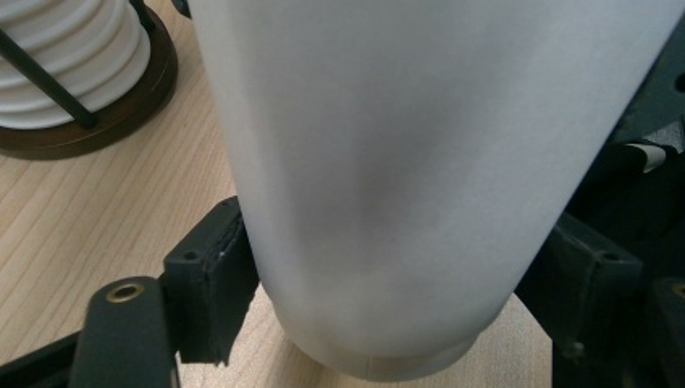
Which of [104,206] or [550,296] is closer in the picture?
[550,296]

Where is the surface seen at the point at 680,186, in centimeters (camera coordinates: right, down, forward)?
(18.2, -0.4, 18.7)

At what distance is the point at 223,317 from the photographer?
0.072 metres

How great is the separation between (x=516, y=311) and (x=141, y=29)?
22.0 cm

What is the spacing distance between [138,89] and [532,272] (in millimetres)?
184

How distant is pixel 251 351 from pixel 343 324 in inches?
3.36

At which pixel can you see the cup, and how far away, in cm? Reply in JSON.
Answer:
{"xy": [404, 162], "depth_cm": 4.5}

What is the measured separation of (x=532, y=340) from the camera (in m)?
0.145

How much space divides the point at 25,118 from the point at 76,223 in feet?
0.167

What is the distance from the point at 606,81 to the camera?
0.041 meters

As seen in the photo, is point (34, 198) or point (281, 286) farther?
point (34, 198)

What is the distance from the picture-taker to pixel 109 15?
0.481 feet

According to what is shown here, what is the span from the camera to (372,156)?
45 millimetres

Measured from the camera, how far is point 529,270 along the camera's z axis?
0.280 ft

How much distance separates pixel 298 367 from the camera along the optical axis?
0.136 meters

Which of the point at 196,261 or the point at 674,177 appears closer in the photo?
the point at 196,261

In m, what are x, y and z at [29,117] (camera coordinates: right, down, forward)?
(-0.137, -0.034, 0.152)

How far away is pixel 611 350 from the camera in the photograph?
0.225ft
